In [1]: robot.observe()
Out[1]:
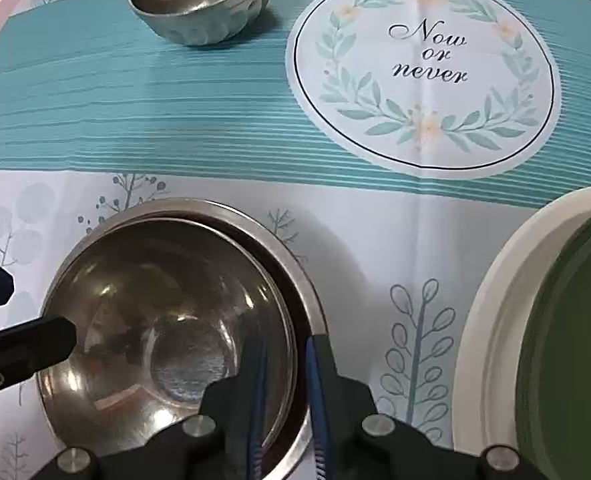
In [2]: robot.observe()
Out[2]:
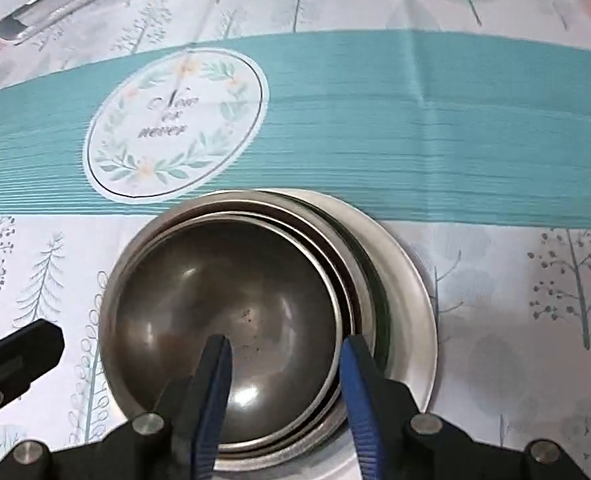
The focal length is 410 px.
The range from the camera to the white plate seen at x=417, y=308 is 9.6 inches.
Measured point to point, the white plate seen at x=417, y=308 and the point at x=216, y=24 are 15.6 inches apart.
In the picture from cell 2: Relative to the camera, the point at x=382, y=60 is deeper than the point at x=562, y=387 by 5.7 inches.
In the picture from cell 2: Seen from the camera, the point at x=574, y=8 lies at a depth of 14.4 inches.
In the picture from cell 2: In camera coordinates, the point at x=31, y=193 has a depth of 14.7 inches.
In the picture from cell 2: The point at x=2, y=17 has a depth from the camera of 18.9 inches.
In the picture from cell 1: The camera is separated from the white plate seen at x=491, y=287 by 7.3 inches.
